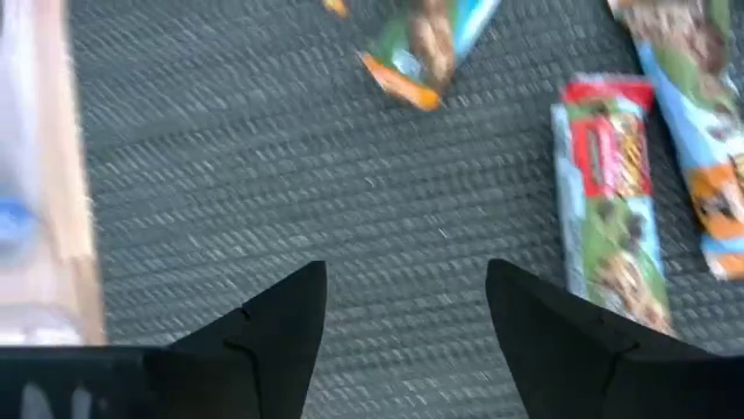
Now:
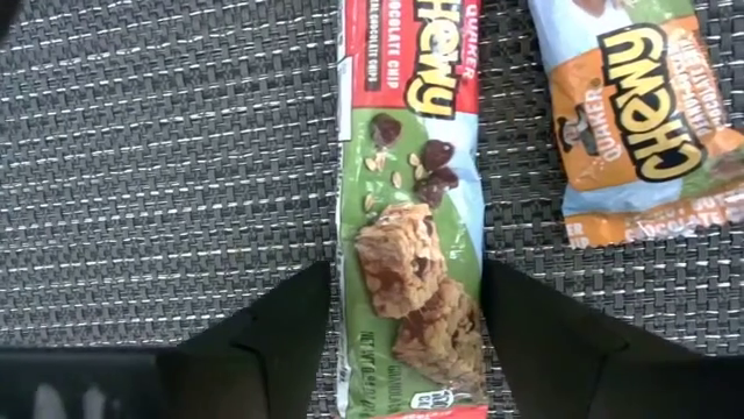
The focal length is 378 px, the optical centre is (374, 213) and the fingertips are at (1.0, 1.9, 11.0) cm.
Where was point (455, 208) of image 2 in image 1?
[646, 254]
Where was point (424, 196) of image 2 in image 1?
[628, 248]
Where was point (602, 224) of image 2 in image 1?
[737, 261]
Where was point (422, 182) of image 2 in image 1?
[626, 240]
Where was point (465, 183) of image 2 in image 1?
[650, 238]
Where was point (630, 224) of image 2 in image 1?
out of view
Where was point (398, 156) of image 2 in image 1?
[613, 224]
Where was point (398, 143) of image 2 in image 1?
[613, 216]
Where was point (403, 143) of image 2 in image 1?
[616, 216]
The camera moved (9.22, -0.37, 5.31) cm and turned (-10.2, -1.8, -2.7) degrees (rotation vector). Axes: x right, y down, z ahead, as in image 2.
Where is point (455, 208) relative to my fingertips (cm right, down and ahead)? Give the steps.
Same point in image 1: (646, 254)
Lens distortion: small
Without the rotation = (646, 254) rotated by (10.2, 1.8, 2.7) degrees = (662, 200)
Shift in x = 662 − 455 = 207 px
Pixels from centre = 662 − 374 = 288 px
Depth = (focal length × move right − pixels from centre × move ahead) / shift = (378 × 9.22 − 288 × 5.31) / 207 = (3485.16 − 1529.28) / 207 = 1955.88 / 207 = 9.4 cm
Right of the camera = (x − centre x) × depth / focal length = (455 − 374) × 9.4 / 378 = 2.0 cm
Down from the camera = (y − centre y) × depth / focal length = (208 − 213) × 9.4 / 378 = -0.1 cm
Offset = (right, down, depth) − fingertips = (2.0, -0.1, 9.4) − (1.0, 1.9, 11.0) = (1.0, -2.0, -1.6) cm
Between the fingers? no
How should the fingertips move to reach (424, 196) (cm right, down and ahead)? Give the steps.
Same point in image 1: (628, 248)
Lens distortion: small
Without the rotation = (628, 248) rotated by (10.2, 1.8, 2.7) degrees = (644, 193)
Shift in x = 644 − 424 = 220 px
Pixels from centre = 644 − 374 = 270 px
Depth = (focal length × move right − pixels from centre × move ahead) / shift = (378 × 9.22 − 270 × 5.31) / 220 = (3485.16 − 1433.7) / 220 = 2051.46 / 220 = 9.3 cm
Right of the camera = (x − centre x) × depth / focal length = (424 − 374) × 9.3 / 378 = 1.2 cm
Down from the camera = (y − centre y) × depth / focal length = (196 − 213) × 9.3 / 378 = -0.4 cm
Offset = (right, down, depth) − fingertips = (1.2, -0.4, 9.3) − (1.0, 1.9, 11.0) = (0.2, -2.3, -1.7) cm
Between the fingers? no
